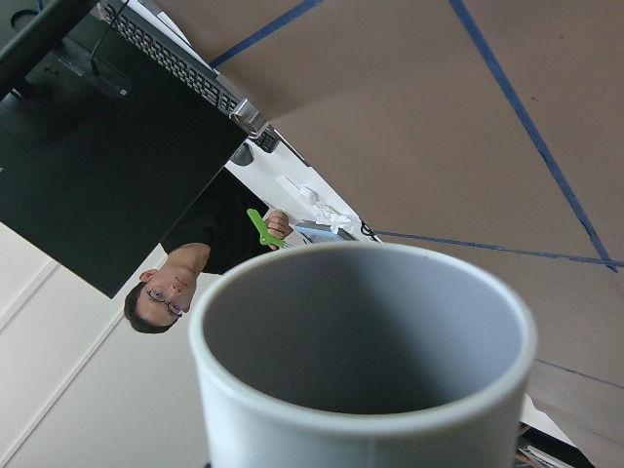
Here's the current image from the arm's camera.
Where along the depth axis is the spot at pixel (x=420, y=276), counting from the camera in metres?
0.147

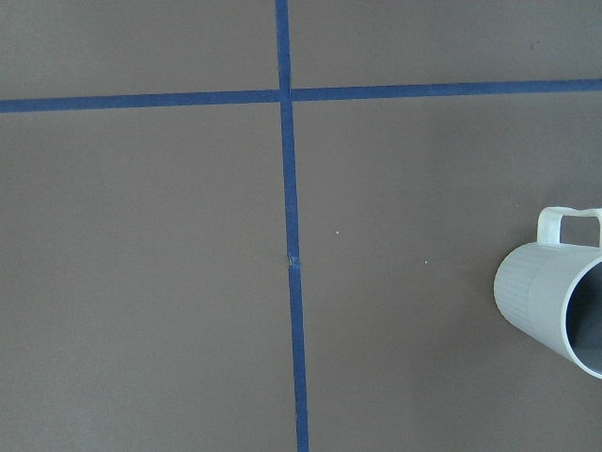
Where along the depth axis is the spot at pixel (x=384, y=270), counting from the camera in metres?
0.363

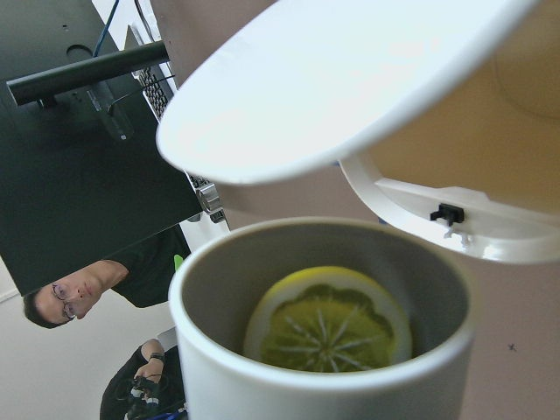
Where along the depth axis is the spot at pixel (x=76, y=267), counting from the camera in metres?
0.639

